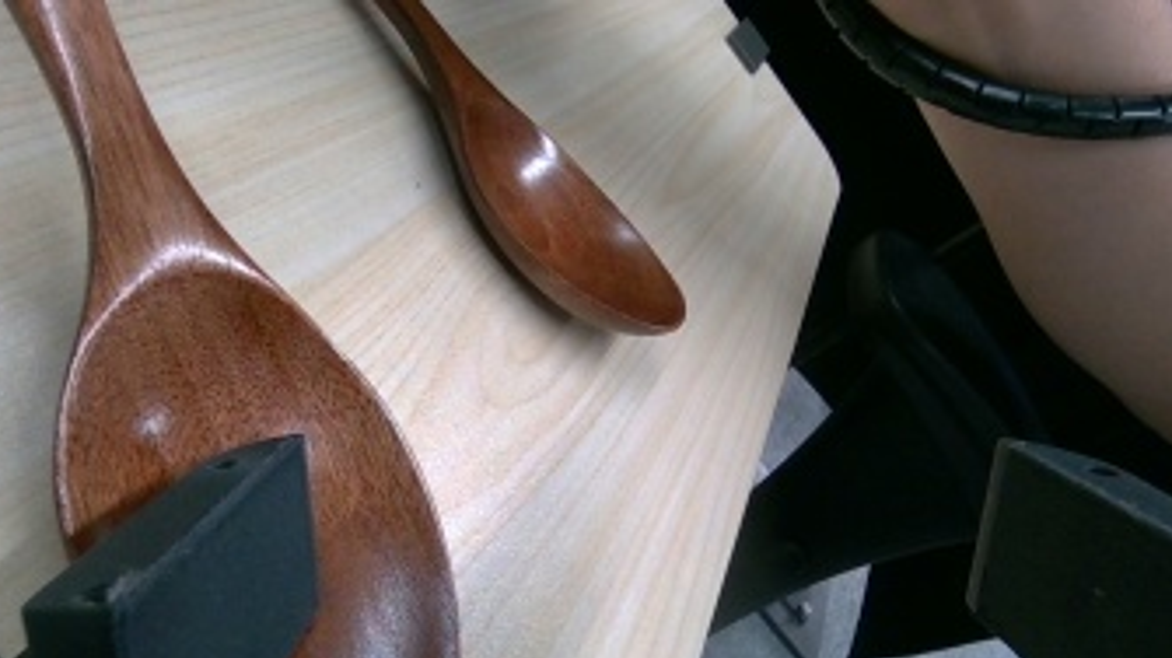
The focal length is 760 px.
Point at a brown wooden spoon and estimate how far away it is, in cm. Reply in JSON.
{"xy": [208, 372], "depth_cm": 8.5}
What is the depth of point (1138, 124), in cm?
21.0
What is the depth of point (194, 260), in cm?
8.4
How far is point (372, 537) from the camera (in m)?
0.094
